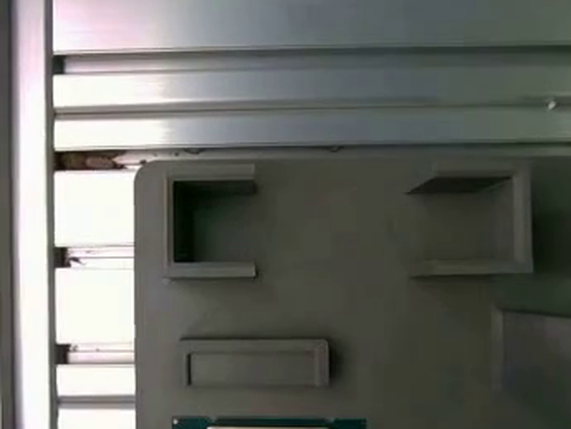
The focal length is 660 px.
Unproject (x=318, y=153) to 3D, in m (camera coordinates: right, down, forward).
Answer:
(0.013, -0.025, 0.275)

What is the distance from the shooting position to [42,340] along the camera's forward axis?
25.7 cm

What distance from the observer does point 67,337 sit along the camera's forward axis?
0.259 meters

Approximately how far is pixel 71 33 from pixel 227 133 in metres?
0.077

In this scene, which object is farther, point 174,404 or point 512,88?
point 512,88

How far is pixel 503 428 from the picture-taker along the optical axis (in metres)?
0.261

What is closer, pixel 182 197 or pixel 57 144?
pixel 182 197

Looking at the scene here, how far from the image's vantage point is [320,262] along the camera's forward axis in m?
0.262

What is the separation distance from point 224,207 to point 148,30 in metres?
0.081

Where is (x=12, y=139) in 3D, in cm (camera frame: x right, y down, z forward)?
(-11.3, -3.1, 26.6)

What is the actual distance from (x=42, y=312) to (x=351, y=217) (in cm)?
13.1

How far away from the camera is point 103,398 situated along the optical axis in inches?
10.14

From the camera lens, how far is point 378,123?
276mm

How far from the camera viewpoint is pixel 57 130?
10.51 inches

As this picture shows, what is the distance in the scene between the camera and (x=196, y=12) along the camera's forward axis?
27.5 centimetres

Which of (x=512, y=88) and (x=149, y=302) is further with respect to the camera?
(x=512, y=88)

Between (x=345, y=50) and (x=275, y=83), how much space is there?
0.031 m

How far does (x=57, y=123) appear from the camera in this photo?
267 mm

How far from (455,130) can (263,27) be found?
0.291 ft

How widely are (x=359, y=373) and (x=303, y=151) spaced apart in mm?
92

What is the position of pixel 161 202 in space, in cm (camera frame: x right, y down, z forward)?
(-4.2, -0.4, 22.2)
